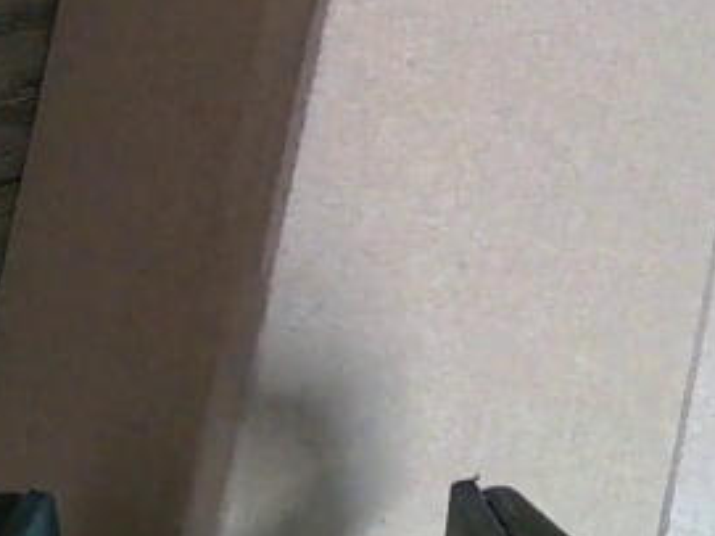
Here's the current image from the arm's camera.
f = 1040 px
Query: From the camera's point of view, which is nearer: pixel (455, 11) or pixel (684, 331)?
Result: Pixel (455, 11).
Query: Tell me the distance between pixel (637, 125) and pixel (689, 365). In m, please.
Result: Approx. 0.037 m.
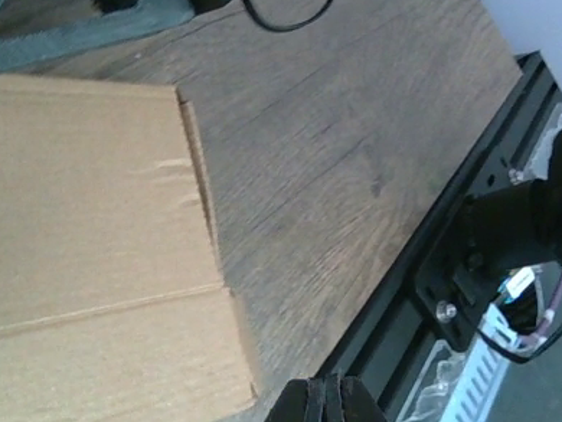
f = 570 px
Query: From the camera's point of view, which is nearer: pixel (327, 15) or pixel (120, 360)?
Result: Pixel (120, 360).
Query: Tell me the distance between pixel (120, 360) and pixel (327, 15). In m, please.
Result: Approx. 0.306 m.
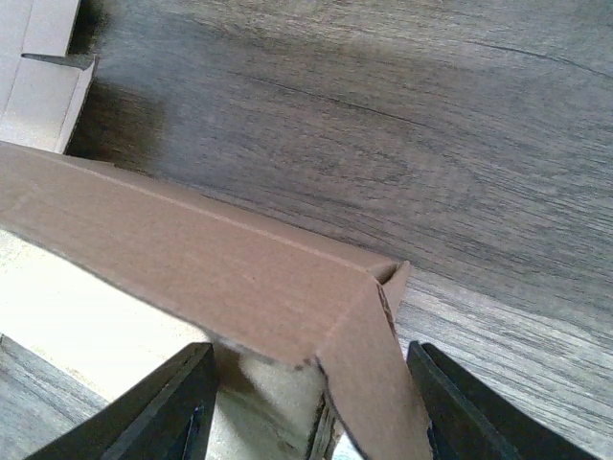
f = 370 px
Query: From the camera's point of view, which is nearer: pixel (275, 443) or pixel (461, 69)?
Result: Pixel (275, 443).
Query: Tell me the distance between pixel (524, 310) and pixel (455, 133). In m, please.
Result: Approx. 0.084 m.
